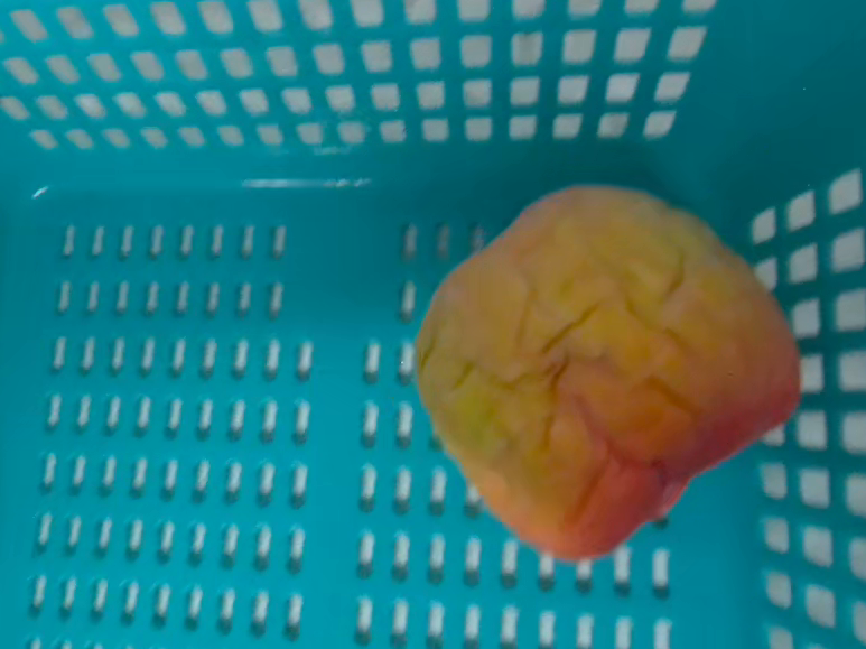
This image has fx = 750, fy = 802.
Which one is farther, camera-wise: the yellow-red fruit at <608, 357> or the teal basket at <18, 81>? The teal basket.
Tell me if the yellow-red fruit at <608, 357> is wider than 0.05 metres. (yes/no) Yes.
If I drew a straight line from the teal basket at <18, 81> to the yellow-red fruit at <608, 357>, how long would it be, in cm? About 14.7 centimetres.
